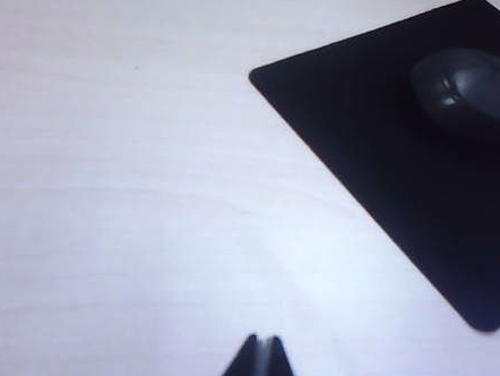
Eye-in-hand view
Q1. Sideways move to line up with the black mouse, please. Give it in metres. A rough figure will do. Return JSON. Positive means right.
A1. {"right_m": 0.10}

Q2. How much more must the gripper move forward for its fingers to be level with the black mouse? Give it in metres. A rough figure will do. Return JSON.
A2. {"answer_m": 0.18}

